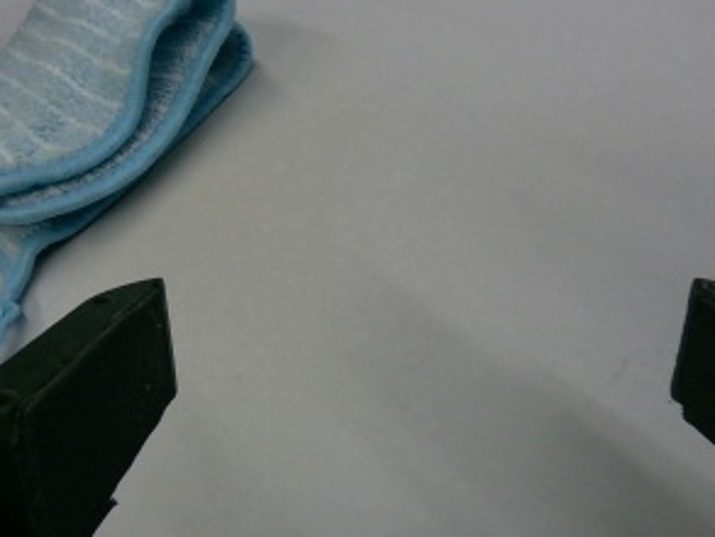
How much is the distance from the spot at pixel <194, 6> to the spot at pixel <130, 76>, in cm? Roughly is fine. 4 centimeters.
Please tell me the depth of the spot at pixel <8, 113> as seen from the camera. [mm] 239 millimeters.
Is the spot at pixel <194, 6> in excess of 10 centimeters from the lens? Yes.
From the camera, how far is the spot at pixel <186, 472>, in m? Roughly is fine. 0.15 meters.
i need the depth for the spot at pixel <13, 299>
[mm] 204 millimeters.
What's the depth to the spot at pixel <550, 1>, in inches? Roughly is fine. 9 inches.
